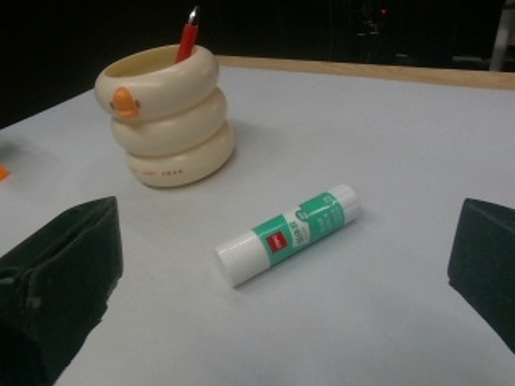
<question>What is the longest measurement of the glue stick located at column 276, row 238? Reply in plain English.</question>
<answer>Estimated 0.095m.</answer>
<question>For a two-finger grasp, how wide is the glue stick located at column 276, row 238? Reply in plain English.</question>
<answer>0.023m</answer>
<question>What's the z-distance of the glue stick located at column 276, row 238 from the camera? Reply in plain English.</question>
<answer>Maybe 0.206m.</answer>
